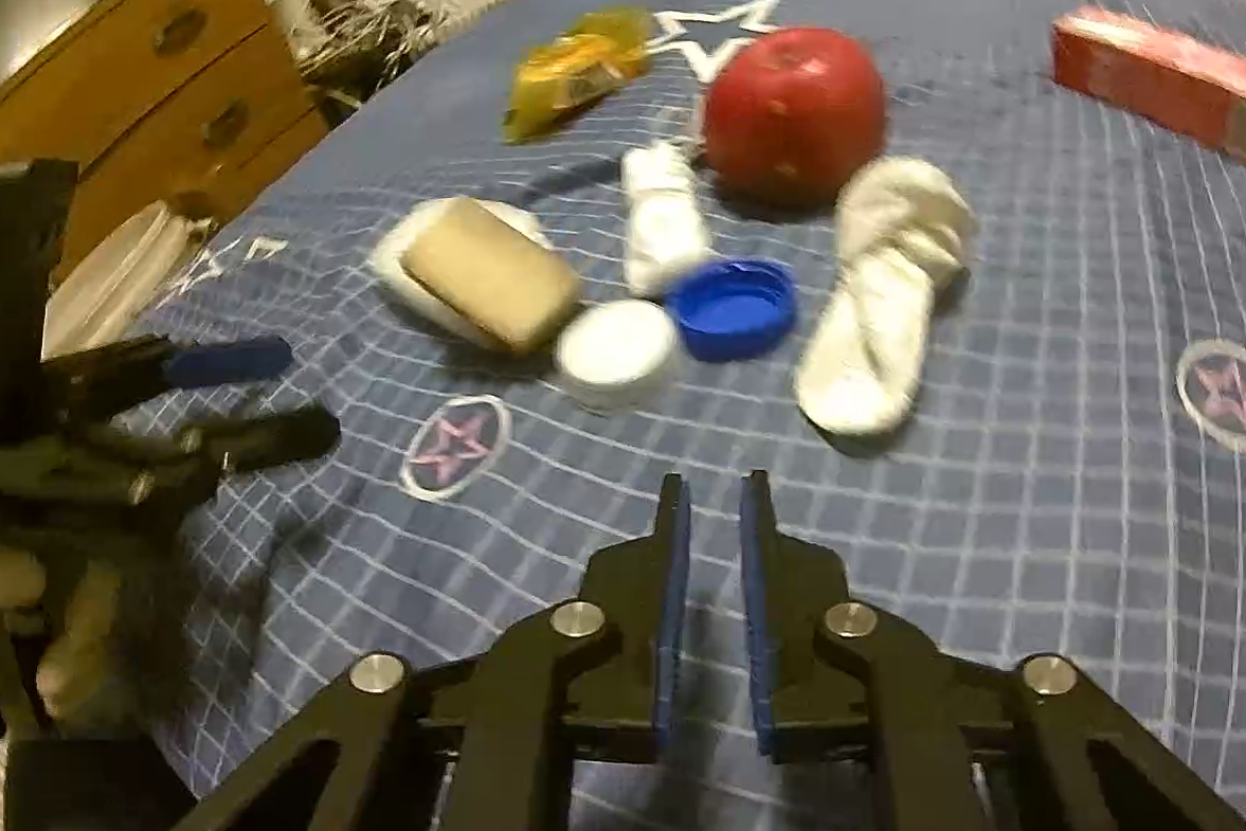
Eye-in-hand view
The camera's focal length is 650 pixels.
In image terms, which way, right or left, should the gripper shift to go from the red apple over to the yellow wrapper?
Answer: Left.
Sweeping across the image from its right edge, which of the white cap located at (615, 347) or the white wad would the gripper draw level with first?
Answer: The white wad.
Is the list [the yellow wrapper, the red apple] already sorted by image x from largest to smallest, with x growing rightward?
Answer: No.
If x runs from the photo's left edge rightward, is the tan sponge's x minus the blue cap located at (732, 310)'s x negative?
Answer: Yes.
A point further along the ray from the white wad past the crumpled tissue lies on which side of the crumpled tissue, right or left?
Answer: Left.
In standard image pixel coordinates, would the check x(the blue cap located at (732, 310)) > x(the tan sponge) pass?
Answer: Yes.
